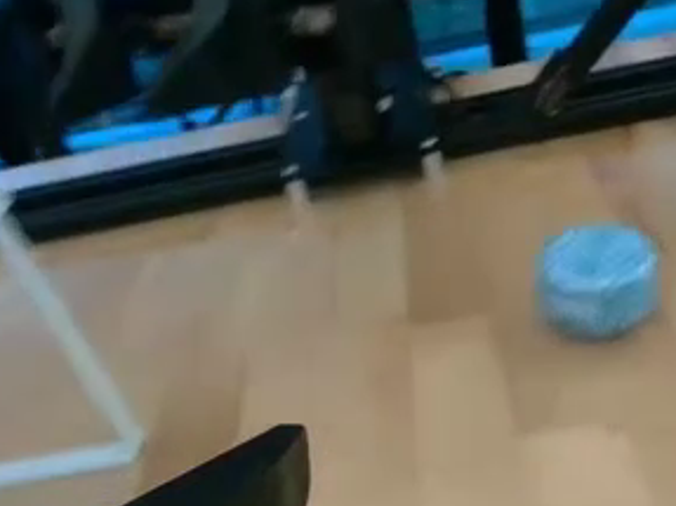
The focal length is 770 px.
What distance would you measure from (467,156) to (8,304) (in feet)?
1.171

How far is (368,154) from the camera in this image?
0.608 metres

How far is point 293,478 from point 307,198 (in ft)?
1.704

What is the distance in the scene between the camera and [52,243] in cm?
65.3

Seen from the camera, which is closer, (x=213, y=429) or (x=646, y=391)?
(x=646, y=391)

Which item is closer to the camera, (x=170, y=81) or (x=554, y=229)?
(x=170, y=81)

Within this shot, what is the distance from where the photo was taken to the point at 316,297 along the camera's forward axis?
49.0cm

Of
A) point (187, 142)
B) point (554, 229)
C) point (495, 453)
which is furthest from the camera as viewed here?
point (187, 142)

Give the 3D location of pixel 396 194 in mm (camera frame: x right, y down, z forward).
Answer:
(46, -44, 583)

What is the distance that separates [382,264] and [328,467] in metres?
0.173

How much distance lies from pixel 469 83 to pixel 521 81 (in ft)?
0.164

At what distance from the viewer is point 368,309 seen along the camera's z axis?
46.5cm

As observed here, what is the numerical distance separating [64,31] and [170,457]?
0.219 meters

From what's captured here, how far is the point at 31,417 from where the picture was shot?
1.504 feet

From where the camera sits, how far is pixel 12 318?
0.565m

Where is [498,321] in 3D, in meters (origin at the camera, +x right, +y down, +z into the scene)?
(0.091, 0.039, 0.423)

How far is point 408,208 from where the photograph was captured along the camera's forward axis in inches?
22.08

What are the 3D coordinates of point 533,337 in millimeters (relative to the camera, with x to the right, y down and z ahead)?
(107, 46, 403)

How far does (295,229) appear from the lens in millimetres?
574

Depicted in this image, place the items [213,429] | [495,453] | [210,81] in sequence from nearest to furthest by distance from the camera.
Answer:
[495,453], [210,81], [213,429]

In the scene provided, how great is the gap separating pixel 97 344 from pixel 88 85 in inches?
7.22

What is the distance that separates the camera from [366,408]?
15.39 inches

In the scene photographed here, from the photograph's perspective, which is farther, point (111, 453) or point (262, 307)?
point (262, 307)
